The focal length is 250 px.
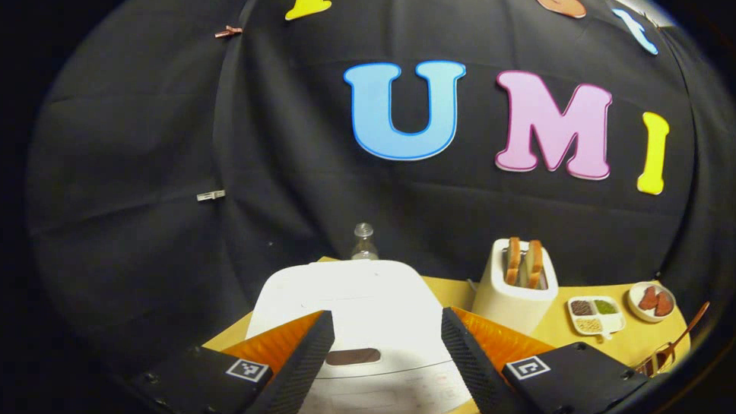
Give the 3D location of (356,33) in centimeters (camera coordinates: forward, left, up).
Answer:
(55.3, 4.5, 58.8)

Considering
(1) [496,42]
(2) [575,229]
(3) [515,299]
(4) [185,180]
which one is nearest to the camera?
(3) [515,299]

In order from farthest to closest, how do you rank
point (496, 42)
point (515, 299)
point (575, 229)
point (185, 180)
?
1. point (185, 180)
2. point (575, 229)
3. point (496, 42)
4. point (515, 299)

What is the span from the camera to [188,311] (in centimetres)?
63.2

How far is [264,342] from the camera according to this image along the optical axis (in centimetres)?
10.0

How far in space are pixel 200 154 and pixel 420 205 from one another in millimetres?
760

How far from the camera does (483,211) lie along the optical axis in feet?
1.937

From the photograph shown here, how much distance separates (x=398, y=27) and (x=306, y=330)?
2.558 ft

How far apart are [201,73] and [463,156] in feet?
3.094

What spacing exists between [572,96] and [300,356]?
765 millimetres

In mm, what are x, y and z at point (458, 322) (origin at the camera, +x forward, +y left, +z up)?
(121, -52, -78)

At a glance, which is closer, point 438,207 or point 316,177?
point 438,207

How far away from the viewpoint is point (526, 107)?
0.469 meters

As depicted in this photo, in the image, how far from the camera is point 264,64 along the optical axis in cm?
65.5

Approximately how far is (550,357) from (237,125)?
96.1 cm

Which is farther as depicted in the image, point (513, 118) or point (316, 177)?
point (316, 177)

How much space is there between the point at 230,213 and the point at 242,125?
366 millimetres

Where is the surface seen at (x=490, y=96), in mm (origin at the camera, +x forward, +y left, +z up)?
(500, -306, 320)

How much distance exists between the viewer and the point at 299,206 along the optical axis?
0.773 metres

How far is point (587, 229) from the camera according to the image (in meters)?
0.482

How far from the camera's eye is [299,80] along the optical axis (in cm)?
65.1

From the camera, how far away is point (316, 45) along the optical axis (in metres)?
0.598

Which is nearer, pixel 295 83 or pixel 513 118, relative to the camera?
pixel 513 118
